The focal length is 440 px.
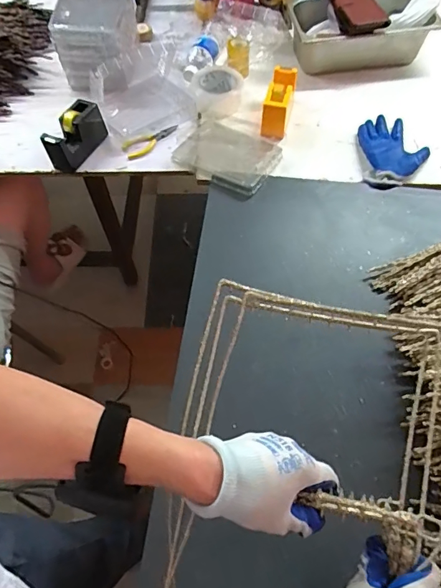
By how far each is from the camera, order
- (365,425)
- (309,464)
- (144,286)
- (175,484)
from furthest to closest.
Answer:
(144,286) > (365,425) > (309,464) > (175,484)

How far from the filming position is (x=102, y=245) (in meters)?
1.651

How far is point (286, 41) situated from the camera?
105.5 cm

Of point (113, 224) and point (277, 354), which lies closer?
point (277, 354)

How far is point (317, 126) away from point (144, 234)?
0.834m

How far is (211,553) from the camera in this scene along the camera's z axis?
54.5 cm

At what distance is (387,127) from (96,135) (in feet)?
1.965

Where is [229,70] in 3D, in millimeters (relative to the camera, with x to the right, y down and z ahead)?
(20, -499, 991)

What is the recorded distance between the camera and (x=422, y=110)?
931 mm

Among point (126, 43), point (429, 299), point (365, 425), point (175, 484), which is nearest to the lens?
point (175, 484)

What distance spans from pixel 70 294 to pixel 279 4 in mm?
1041

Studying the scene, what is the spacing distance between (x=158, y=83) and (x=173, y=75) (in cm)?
4.3

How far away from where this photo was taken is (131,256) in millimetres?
1535

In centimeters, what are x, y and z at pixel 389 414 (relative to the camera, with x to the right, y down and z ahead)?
(24.0, 17.1, 63.0)

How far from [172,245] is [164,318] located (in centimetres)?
27.4

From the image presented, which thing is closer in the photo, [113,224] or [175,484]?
[175,484]

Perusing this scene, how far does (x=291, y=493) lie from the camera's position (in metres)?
0.361

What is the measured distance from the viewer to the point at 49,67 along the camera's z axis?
1042 mm

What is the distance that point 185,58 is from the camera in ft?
3.321

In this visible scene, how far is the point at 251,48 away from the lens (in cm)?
95.6

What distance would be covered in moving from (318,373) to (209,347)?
0.285 metres

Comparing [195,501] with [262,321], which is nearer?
[195,501]

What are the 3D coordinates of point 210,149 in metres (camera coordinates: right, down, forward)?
(-0.019, -0.290, 0.889)
